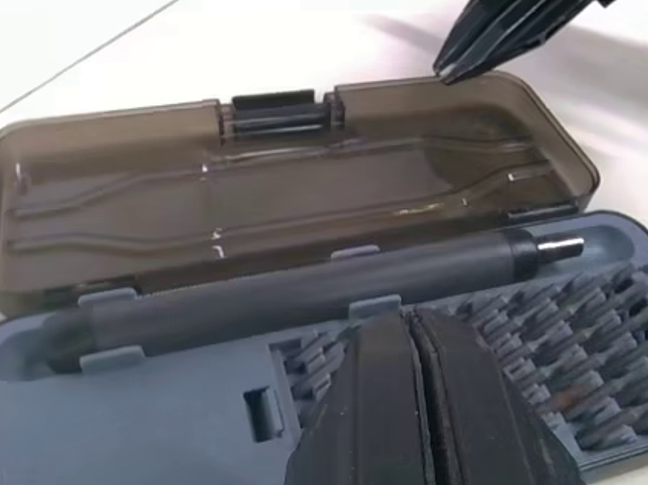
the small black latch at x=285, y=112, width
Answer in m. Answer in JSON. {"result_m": 0.016}
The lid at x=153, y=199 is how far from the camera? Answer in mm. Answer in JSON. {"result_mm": 209}
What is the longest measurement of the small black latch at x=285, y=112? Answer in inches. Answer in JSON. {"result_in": 1.5}
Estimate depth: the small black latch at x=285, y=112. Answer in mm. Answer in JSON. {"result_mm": 234}
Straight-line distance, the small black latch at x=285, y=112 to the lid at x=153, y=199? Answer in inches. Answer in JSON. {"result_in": 2.4}
